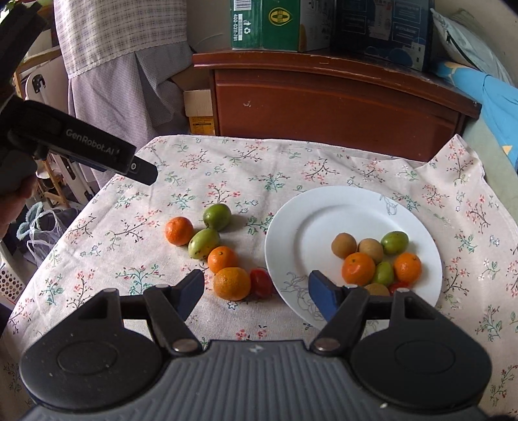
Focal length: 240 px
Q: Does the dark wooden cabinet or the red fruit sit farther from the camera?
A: The dark wooden cabinet
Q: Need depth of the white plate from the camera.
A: 27.7 cm
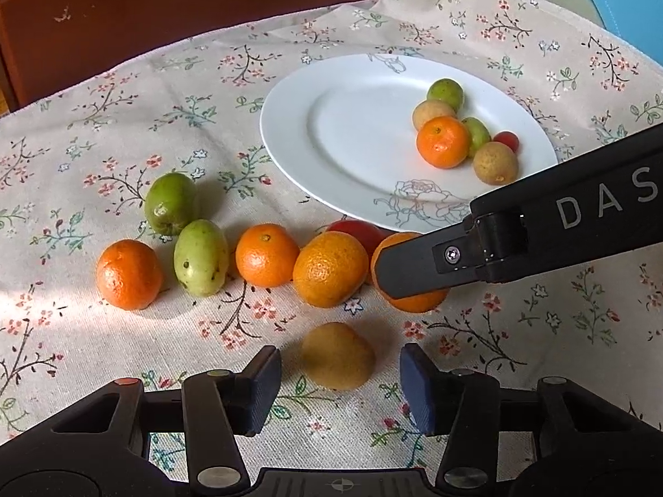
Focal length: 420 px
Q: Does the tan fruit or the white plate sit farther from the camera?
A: The white plate
